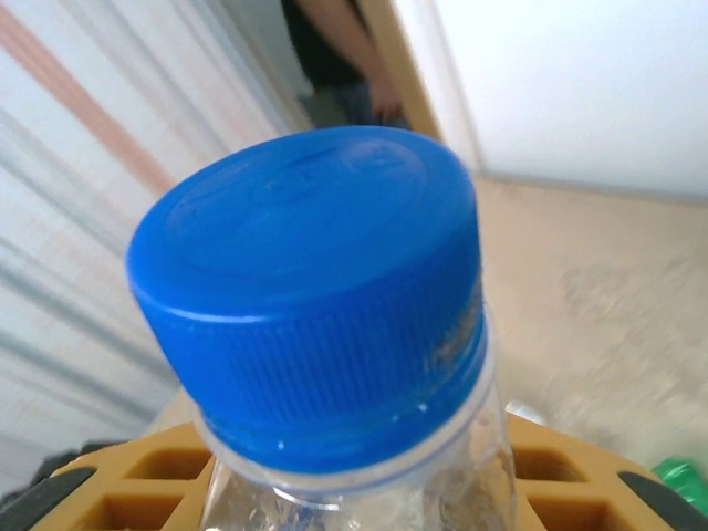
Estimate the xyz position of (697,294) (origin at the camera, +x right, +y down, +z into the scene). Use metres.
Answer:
(0.358, 0.033, 0.447)

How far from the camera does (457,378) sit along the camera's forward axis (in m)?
0.061

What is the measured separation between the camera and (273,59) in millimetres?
721

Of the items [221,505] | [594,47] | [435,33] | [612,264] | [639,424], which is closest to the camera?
[221,505]

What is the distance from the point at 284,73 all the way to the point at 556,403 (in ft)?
2.107

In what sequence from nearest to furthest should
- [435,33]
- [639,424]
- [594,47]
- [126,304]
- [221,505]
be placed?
1. [221,505]
2. [639,424]
3. [594,47]
4. [435,33]
5. [126,304]

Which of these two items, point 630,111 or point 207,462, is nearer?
point 207,462

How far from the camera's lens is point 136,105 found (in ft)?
2.008

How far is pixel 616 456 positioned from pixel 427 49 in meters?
0.620

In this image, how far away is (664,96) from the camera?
0.460 meters

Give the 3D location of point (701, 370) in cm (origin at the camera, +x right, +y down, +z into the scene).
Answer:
(32.9, 10.1, 40.6)

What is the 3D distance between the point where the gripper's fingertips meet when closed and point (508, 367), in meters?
0.439

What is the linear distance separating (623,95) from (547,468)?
54.4 centimetres

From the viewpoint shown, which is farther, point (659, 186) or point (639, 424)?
point (659, 186)

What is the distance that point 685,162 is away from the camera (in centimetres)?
50.2

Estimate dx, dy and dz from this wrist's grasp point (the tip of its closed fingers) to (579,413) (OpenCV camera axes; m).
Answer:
(0.225, 0.115, 0.335)

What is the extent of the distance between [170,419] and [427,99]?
631mm

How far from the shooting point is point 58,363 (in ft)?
2.052

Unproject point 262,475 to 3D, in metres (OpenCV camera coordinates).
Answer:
(-0.012, 0.030, 0.061)

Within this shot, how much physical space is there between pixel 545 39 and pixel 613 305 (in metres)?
0.308

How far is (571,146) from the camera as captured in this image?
581mm

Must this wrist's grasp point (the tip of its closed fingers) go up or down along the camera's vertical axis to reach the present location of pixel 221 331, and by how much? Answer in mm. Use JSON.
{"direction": "up", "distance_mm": 26}

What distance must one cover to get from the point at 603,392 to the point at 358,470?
0.460 m

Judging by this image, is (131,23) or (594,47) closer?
(594,47)

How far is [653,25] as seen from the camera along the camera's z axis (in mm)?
415

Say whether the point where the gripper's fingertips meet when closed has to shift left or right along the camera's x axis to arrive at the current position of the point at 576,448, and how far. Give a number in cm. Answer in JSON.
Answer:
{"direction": "right", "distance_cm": 3.6}

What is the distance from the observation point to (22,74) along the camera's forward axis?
517 millimetres
